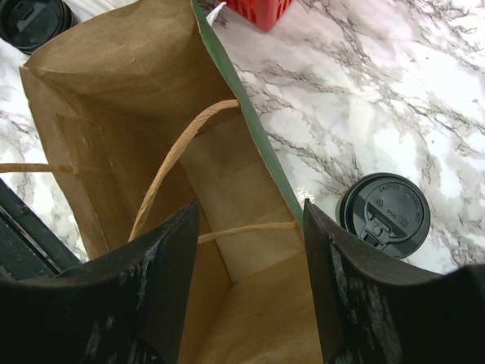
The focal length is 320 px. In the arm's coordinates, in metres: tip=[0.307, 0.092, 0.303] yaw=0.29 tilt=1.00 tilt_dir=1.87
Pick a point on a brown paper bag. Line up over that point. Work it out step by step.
Brown paper bag: pixel (117, 86)
Going straight down, the gripper lands at: (262, 210)
Error right in the picture: about -0.096 m
Error up in the picture: about 0.088 m
Picture right, in the arm's axes = (cos(yaw), sin(yaw)) = (cos(0.29), sin(0.29)) = (0.958, 0.286)
Picture up, in the arm's axes = (-sin(yaw), cos(yaw)) = (-0.286, 0.958)
Move = error right * picture right + error up * picture up = -0.096 * (0.958, 0.286) + 0.088 * (-0.286, 0.958) = (-0.117, 0.057) m
New position = tip + move = (0.307, 0.092) + (-0.117, 0.057) = (0.190, 0.149) m
Distance to move = sqrt((-0.117)^2 + 0.057^2) = 0.130 m
Lined up before moving (within 0.02 m)? 0.130 >= 0.02, so no
